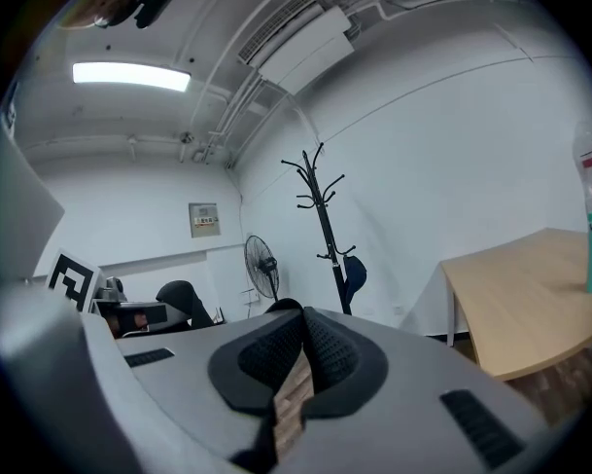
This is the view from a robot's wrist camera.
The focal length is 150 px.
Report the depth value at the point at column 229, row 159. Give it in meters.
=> 2.642
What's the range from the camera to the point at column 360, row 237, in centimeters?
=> 131.8
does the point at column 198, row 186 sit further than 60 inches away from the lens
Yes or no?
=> yes
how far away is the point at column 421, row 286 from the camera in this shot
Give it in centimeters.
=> 96.4
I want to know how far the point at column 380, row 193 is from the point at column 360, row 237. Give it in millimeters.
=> 439
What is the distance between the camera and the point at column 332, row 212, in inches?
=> 58.9
